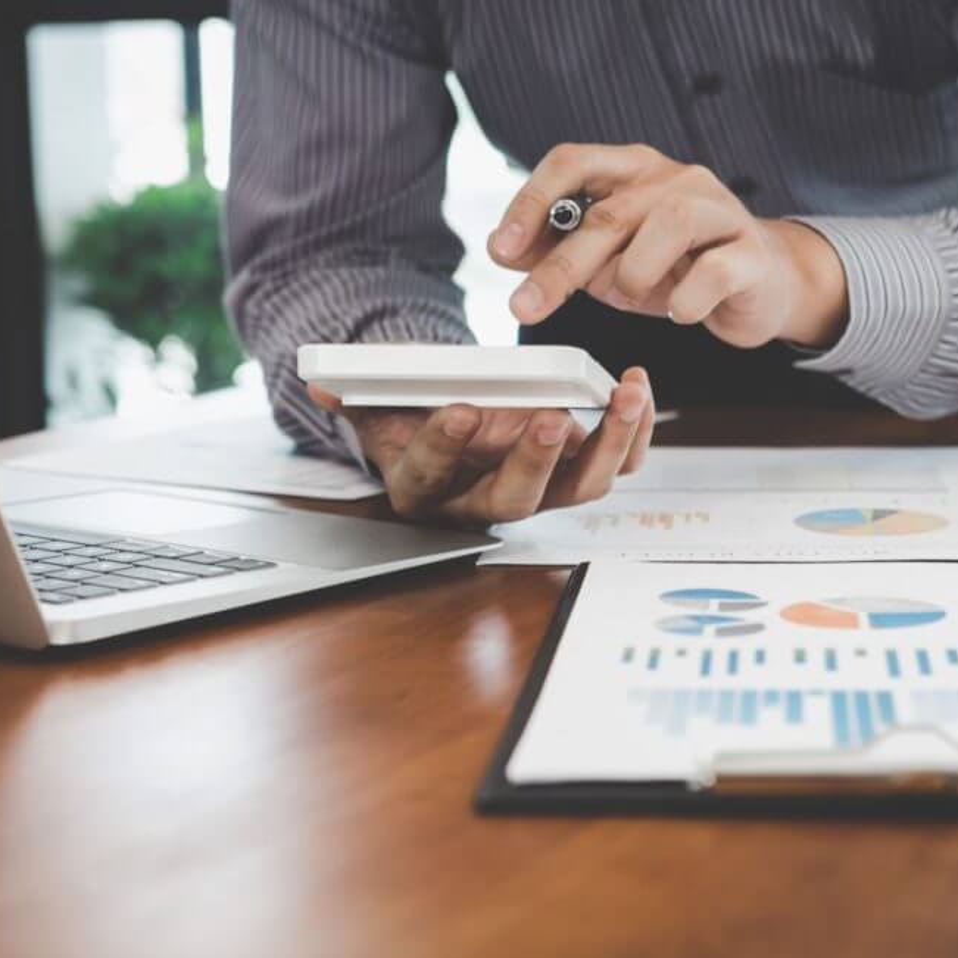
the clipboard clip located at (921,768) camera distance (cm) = 63.9
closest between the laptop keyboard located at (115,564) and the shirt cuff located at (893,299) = laptop keyboard
